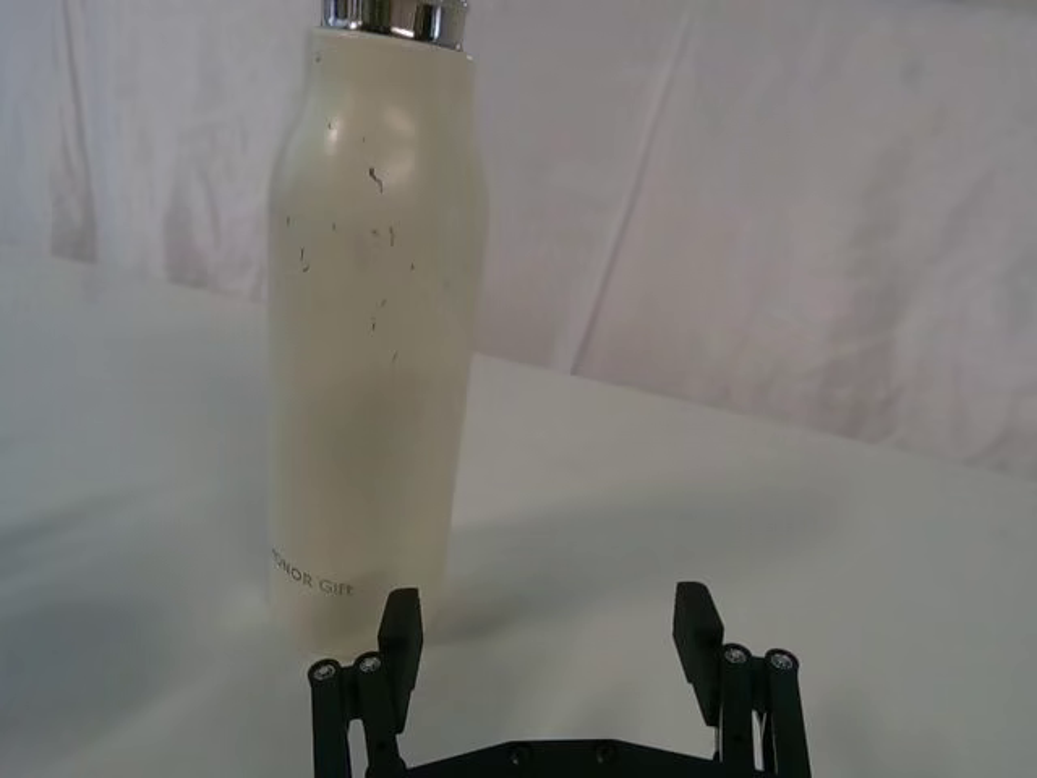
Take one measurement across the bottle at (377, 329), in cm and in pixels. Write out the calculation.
Actual span ≈ 6.3 cm
Opposite edges: (269, 329), (472, 329)
Apparent span = 472 − 269 = 203 px
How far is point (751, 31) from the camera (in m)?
0.458
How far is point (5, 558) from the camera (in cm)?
25.3
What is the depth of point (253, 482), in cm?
32.6
